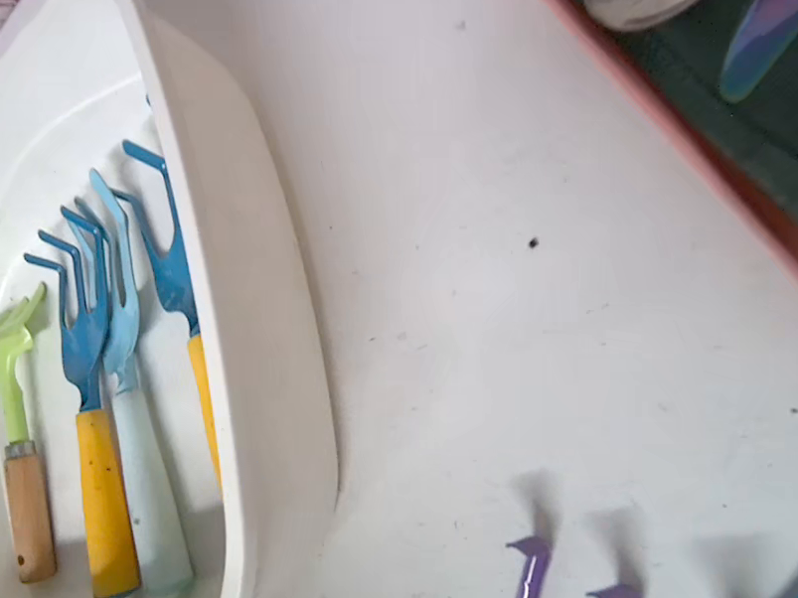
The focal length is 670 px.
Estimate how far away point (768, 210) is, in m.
0.177
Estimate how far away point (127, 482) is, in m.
0.377
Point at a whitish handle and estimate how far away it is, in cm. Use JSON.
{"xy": [148, 488], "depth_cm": 37.0}
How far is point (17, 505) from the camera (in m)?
0.457
